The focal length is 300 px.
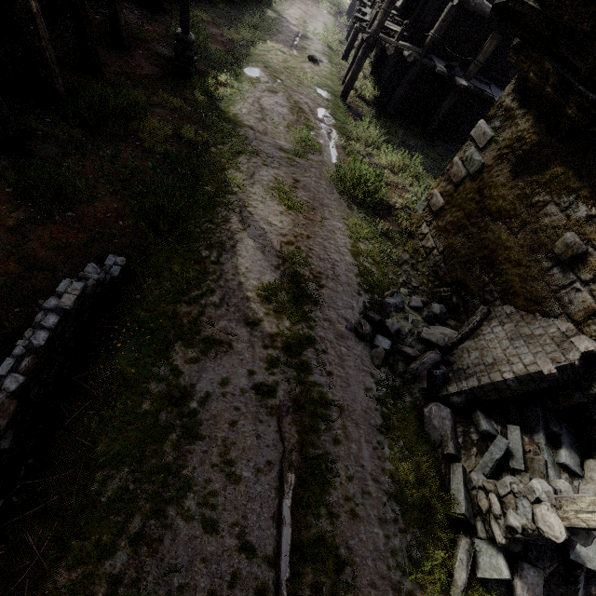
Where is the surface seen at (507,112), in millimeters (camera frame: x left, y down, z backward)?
(-4382, -3877, -6219)

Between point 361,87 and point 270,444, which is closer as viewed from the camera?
point 270,444

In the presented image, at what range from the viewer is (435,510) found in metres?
3.96

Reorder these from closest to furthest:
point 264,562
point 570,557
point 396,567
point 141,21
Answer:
point 264,562 < point 396,567 < point 570,557 < point 141,21

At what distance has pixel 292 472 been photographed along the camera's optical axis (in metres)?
3.77

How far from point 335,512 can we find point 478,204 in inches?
262

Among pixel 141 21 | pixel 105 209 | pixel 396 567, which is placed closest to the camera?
pixel 396 567

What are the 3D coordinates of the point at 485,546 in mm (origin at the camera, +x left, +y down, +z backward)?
(-2413, 3191, -3832)

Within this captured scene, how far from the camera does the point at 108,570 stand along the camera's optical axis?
2818mm

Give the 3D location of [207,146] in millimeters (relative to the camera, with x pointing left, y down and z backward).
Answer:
(2578, -4297, -8461)

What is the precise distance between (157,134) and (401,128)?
39.2ft

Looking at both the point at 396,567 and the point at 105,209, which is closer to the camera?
the point at 396,567

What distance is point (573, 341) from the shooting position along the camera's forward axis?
4.46 metres

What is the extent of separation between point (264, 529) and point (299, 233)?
5.53 m

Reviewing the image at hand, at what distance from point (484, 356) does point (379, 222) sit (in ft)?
15.7

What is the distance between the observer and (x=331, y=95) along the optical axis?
14.4m

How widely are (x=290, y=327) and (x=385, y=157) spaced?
10.4 metres

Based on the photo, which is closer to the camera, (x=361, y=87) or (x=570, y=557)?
(x=570, y=557)

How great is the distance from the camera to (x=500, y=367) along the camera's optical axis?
487cm

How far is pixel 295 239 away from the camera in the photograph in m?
6.80

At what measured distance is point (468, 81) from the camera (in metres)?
13.5

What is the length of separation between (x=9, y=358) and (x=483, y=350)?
665cm

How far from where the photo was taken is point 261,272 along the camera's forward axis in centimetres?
582
